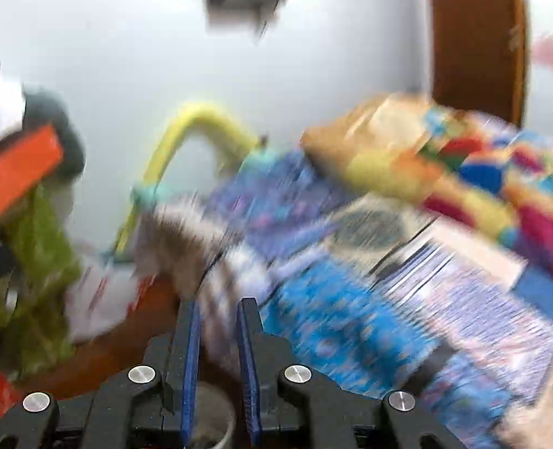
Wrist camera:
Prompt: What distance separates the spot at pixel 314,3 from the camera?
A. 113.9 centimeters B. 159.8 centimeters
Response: B

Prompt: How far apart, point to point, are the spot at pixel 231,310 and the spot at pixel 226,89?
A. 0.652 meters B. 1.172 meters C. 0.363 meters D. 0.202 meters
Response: B

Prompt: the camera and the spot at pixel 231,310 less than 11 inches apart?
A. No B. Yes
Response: A

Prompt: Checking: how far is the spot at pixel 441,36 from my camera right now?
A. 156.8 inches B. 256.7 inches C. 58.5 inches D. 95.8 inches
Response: D

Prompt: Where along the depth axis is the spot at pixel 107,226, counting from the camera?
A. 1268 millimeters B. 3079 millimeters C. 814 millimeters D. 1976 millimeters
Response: A

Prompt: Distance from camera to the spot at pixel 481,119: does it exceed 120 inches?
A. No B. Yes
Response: A

